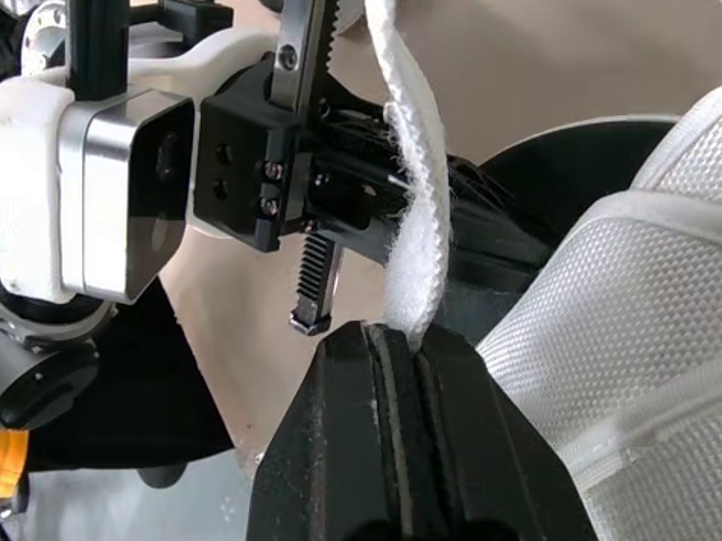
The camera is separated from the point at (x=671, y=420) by 9.2 cm.
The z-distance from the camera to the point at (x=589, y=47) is 18.2 cm.
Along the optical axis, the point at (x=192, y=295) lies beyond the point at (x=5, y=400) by 7.9 cm.
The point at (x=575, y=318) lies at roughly 11.2 cm from the camera.
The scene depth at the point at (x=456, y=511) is 5.8 cm.
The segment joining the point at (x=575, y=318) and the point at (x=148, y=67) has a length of 11.6 cm.
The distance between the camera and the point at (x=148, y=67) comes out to 14.8 cm.
